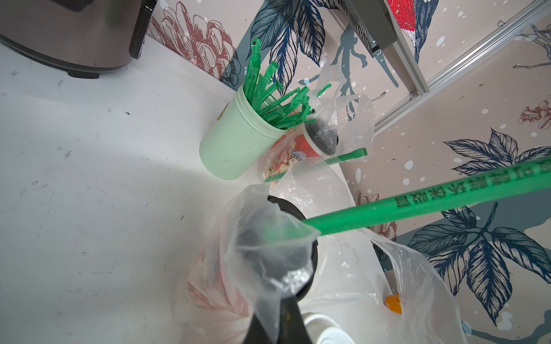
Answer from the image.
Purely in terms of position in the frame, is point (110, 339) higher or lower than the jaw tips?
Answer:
Lower
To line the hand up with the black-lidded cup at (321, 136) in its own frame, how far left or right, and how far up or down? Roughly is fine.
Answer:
Right 9 centimetres / down 3 centimetres
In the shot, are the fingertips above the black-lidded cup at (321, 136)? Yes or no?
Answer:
No
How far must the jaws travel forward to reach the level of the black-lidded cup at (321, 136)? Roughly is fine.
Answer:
Roughly 29 centimetres
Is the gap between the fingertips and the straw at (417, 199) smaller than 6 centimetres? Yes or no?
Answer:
No
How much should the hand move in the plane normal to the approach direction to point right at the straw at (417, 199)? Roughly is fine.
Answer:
Right 7 centimetres / up 3 centimetres
